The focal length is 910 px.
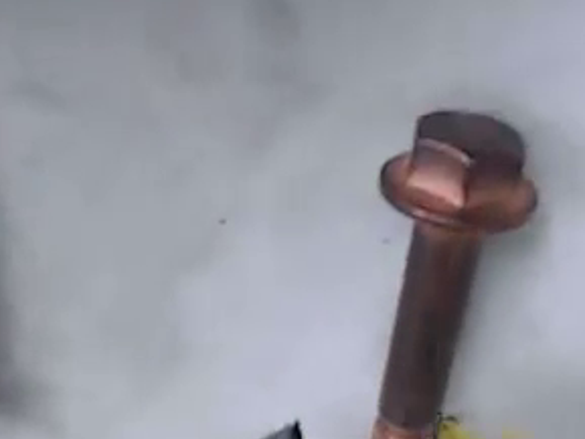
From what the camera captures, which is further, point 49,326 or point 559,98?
point 49,326

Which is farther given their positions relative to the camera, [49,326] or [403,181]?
[49,326]

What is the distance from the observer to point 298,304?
0.491 feet

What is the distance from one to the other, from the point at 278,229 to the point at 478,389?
0.04m

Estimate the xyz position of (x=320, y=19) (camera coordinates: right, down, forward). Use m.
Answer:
(0.004, -0.028, 0.131)

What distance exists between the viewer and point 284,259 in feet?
0.48

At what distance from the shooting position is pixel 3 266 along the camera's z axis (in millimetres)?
167

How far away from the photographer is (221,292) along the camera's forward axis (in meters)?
0.15

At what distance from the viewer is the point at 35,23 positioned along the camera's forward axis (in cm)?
14.6

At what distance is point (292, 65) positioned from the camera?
135mm

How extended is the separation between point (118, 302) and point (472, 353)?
6.2 centimetres

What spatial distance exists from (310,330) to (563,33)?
62 mm

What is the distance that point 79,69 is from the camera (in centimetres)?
14.7

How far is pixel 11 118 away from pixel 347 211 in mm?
57

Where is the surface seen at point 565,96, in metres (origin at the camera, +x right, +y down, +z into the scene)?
(0.037, -0.017, 0.123)

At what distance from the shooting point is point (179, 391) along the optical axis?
0.543ft

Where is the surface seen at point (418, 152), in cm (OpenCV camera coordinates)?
(1.7, -0.9, 12.1)

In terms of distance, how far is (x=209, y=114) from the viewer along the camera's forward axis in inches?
5.60

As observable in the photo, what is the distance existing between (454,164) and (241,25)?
3.9 cm
